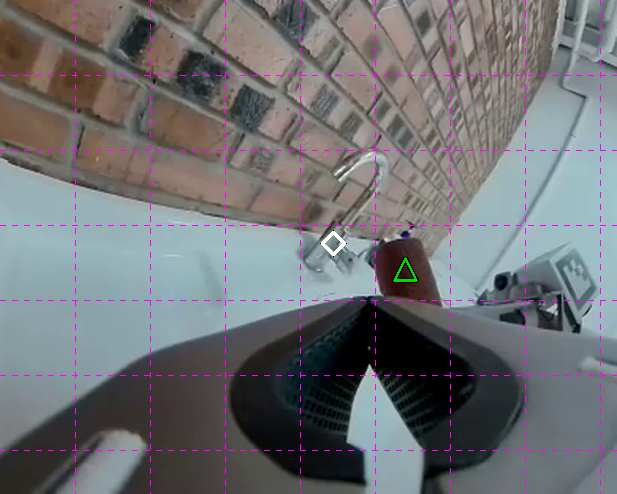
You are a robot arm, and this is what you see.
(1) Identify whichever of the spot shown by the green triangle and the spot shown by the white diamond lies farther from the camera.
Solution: the spot shown by the white diamond
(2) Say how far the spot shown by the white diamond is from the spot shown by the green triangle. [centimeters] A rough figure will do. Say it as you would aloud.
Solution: twenty-eight centimetres
